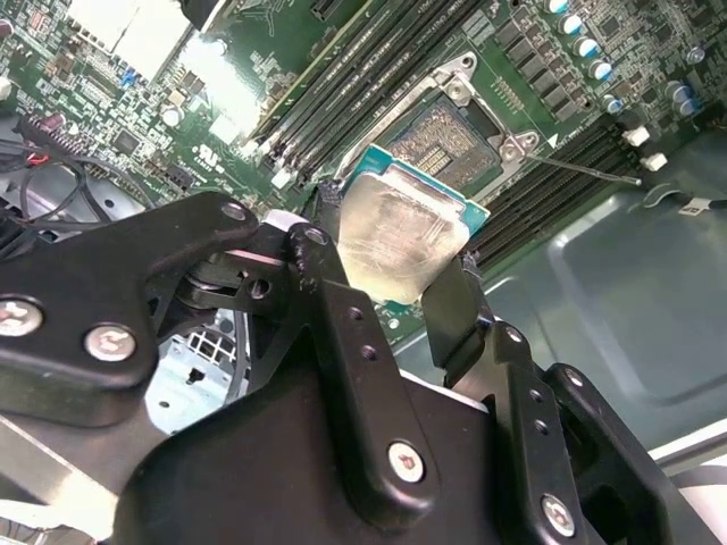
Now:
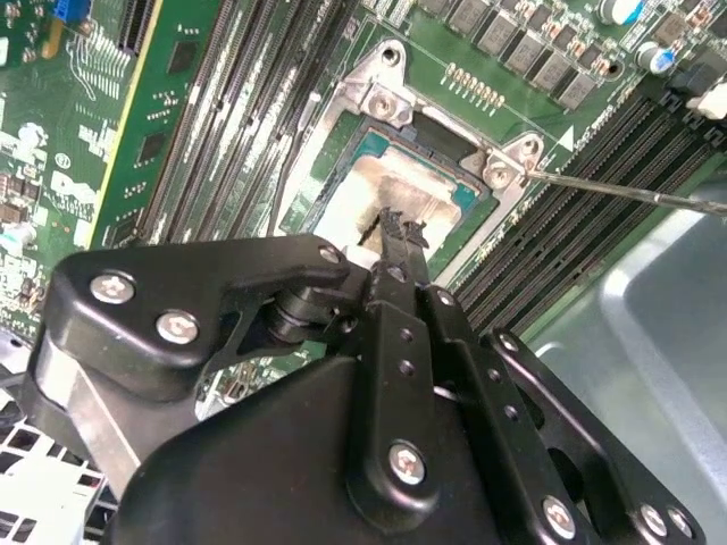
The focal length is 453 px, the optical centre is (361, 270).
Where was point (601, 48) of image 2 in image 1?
[584, 90]
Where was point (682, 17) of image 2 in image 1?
[629, 85]
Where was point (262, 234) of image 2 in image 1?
[347, 156]
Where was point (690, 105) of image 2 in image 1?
[623, 135]
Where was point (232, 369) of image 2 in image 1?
hidden
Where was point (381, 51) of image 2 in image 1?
[462, 58]
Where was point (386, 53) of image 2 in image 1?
[465, 60]
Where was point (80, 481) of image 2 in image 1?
hidden
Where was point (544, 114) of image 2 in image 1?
[544, 121]
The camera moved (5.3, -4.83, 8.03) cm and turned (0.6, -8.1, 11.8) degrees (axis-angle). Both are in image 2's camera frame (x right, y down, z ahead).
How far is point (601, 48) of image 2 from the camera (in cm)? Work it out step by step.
Same point in image 1: (584, 90)
Lens distortion: small
With the camera's turn undone = (584, 90) rotated by (-0.6, 8.1, -11.8) degrees = (622, 30)
Parallax in x = 622 − 601 = 21 px
Pixels from centre = 622 − 361 = 261 px
Depth = (focal length × move right − pixels from centre × move ahead) ÷ parallax = (453 × 5.3 − 261 × 8.03) ÷ 21 = (2400.9 − 2095.83) ÷ 21 = 305.07 ÷ 21 = 14.5 cm
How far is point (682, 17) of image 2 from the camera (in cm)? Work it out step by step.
Same point in image 1: (629, 85)
Lens distortion: small
With the camera's turn undone = (629, 85) rotated by (-0.6, 8.1, -11.8) degrees = (673, 11)
Parallax in x = 673 − 682 = -9 px, too small to triangulate
Estimated depth ≈ 12.8 cm
